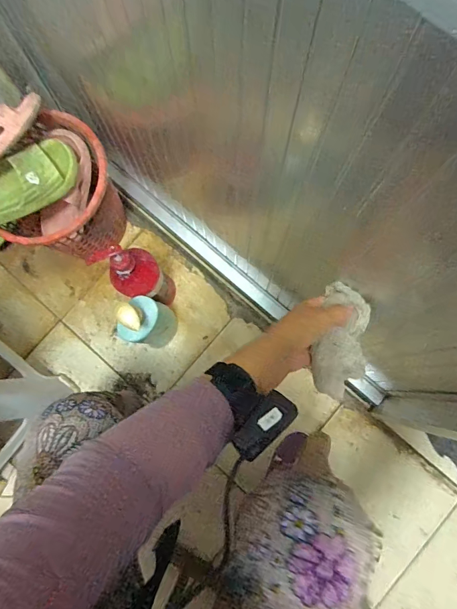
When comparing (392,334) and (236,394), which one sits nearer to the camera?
(236,394)

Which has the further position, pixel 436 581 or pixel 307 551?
pixel 436 581

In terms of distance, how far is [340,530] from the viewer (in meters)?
0.355

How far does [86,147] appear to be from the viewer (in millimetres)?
771

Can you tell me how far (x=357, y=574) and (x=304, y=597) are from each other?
0.053m

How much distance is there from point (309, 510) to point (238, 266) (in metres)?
0.534

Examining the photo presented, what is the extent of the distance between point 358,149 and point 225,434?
0.532 metres

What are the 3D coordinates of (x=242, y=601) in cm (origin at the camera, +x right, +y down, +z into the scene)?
(1.4, 29.3, 37.6)

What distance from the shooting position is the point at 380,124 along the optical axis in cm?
63.8

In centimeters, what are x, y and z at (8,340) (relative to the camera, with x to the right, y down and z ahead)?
(-50.0, 8.3, 88.5)

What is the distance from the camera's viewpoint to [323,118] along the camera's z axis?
0.656 m

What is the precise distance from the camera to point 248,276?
0.819 m

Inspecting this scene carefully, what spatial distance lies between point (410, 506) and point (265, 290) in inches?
20.83

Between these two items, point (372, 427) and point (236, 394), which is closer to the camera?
point (236, 394)

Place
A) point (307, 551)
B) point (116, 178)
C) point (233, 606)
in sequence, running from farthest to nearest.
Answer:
1. point (116, 178)
2. point (233, 606)
3. point (307, 551)

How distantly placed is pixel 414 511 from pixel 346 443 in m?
0.188

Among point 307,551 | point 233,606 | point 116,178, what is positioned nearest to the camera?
point 307,551

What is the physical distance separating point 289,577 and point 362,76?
0.660 meters

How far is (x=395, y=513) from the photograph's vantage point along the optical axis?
783mm

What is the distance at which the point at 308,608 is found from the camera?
0.339m

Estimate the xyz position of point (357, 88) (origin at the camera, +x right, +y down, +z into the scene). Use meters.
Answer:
(0.198, -0.332, 0.615)

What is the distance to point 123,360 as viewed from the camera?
2.934 feet

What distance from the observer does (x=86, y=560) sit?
26.3 centimetres
